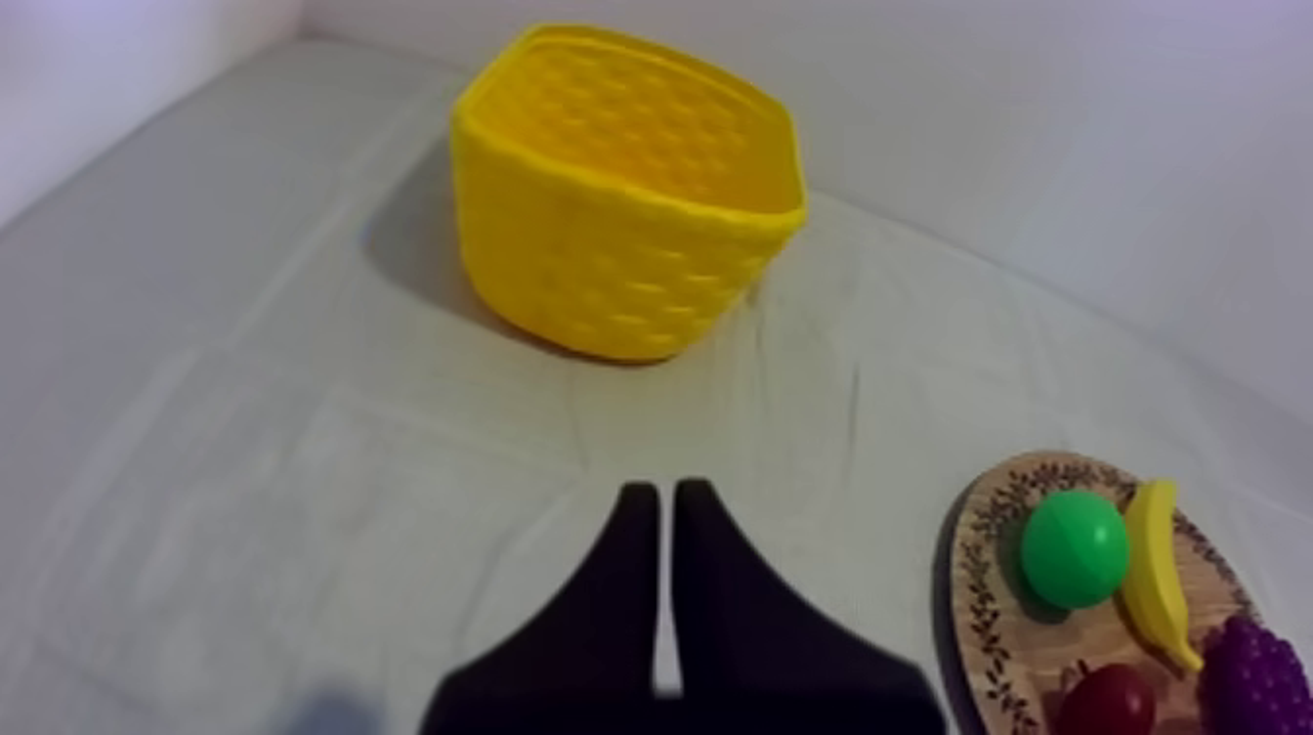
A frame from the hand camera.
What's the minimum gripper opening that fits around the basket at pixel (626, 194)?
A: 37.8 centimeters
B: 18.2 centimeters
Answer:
B
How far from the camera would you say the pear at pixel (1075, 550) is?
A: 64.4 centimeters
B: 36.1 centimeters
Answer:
B
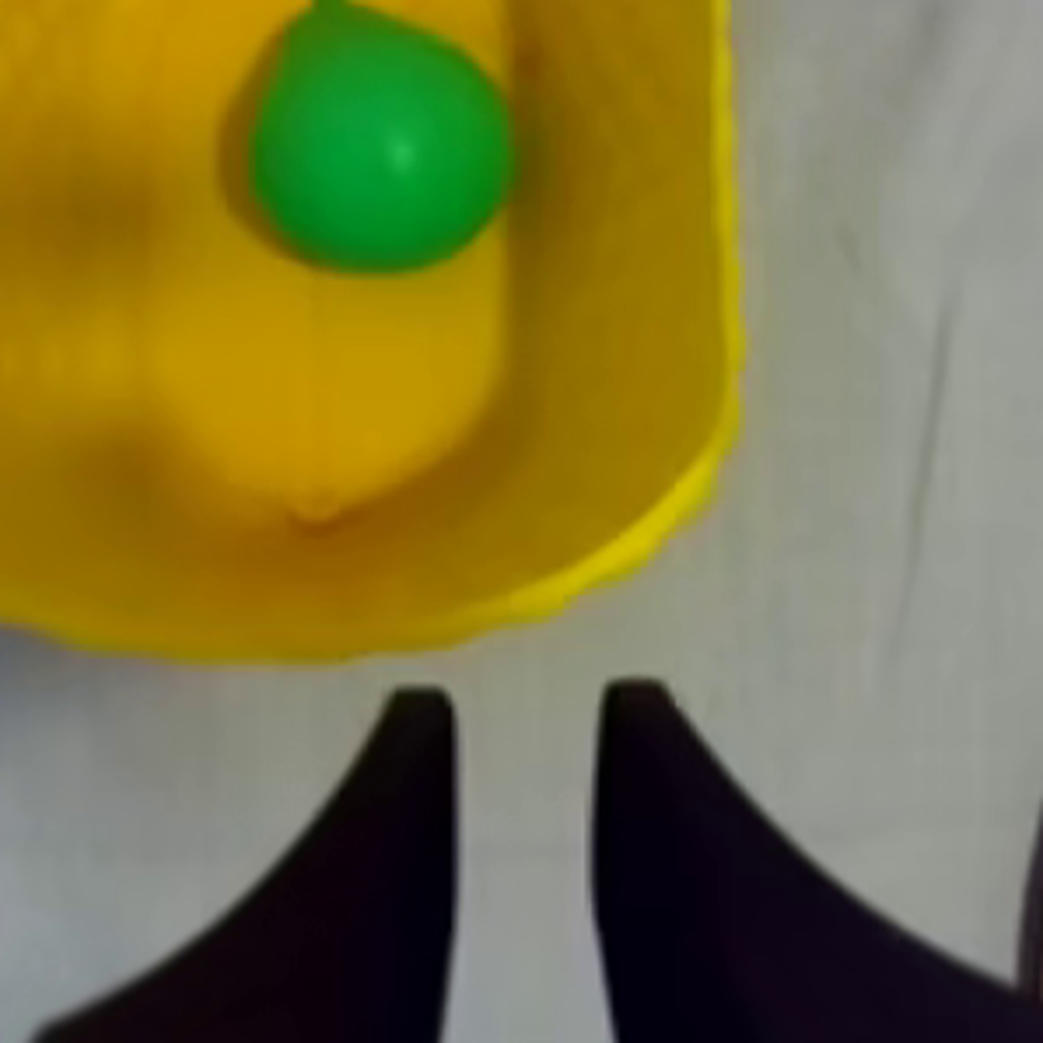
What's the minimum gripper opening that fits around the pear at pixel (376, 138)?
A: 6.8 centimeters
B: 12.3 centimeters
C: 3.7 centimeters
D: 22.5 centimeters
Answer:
A
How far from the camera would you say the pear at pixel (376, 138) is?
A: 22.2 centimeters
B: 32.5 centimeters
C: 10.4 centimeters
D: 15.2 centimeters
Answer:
B
